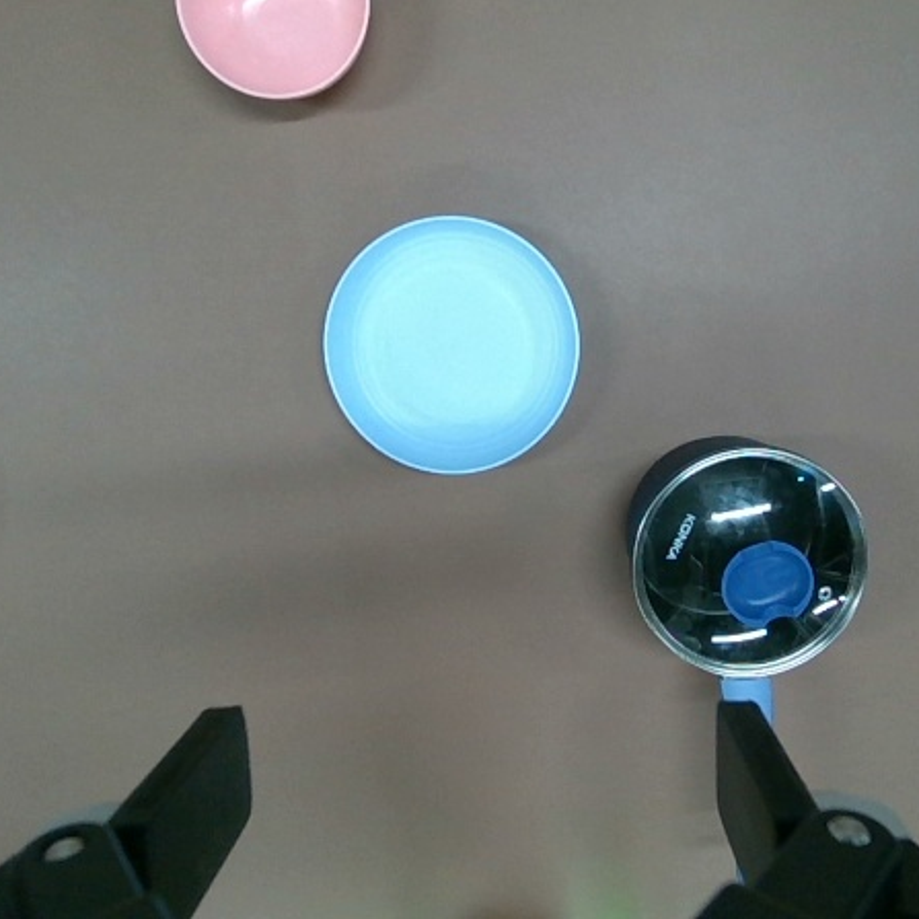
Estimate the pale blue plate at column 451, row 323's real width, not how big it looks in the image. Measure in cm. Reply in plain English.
The physical width of the pale blue plate at column 451, row 323 comes out to 19.8 centimeters.

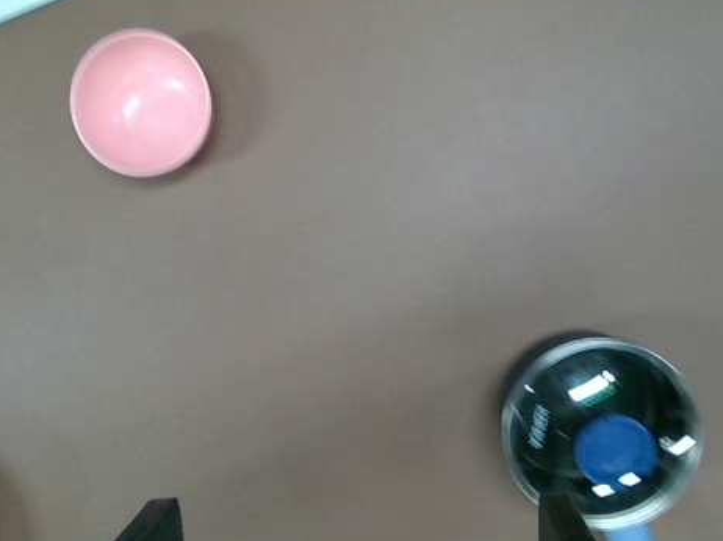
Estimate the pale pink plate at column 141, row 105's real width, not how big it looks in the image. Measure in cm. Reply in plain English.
The physical width of the pale pink plate at column 141, row 105 comes out to 13.2 centimeters.

